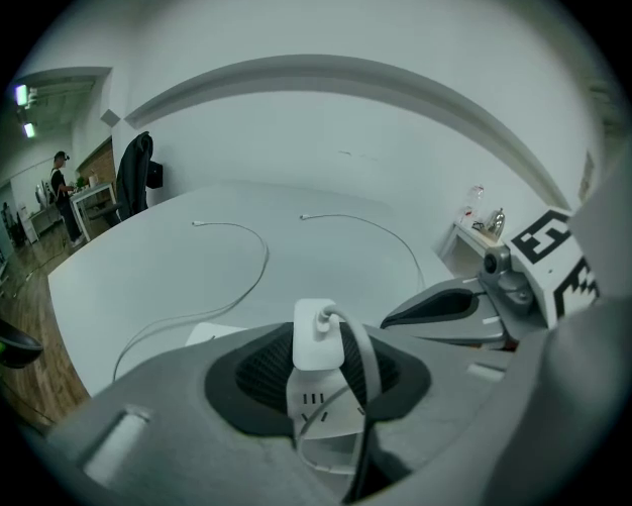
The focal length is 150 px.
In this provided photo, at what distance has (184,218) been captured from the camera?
0.366 metres

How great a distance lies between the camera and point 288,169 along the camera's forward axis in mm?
920

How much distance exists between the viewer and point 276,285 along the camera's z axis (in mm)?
225

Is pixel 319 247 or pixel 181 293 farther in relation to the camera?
pixel 319 247

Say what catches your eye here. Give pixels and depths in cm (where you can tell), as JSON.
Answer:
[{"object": "white charger", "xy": [318, 337], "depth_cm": 9.5}, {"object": "white power strip", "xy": [320, 408]}]

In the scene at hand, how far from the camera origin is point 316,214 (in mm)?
499

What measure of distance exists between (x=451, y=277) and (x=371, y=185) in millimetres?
758

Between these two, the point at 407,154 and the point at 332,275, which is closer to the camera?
the point at 332,275

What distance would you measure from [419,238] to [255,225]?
20.36 inches

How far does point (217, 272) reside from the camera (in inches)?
8.89

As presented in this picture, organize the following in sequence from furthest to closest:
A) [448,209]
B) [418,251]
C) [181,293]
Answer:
1. [448,209]
2. [418,251]
3. [181,293]

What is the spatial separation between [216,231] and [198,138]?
124.5cm

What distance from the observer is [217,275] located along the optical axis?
0.220 meters

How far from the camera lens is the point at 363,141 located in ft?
2.470

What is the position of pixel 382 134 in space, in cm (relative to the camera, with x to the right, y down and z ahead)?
(38.4, -68.5, 70.8)

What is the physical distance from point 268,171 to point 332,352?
111.9 centimetres

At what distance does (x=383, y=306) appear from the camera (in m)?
0.215

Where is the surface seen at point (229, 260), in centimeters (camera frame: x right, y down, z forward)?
(-15.7, 1.3, 25.5)
